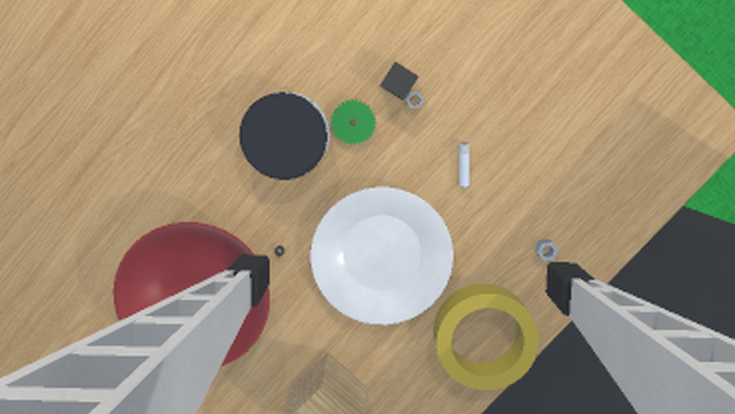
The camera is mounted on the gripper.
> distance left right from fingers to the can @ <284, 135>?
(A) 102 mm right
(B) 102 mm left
(B) 102 mm left
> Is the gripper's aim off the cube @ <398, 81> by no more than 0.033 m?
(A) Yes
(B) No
(B) No
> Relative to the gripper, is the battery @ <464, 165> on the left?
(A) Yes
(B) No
(B) No
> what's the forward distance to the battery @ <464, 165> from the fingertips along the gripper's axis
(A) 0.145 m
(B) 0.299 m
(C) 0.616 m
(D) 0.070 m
(B) 0.299 m
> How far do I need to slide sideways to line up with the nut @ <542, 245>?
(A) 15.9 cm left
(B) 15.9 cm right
(B) 15.9 cm right
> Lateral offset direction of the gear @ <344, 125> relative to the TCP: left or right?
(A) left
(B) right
(A) left
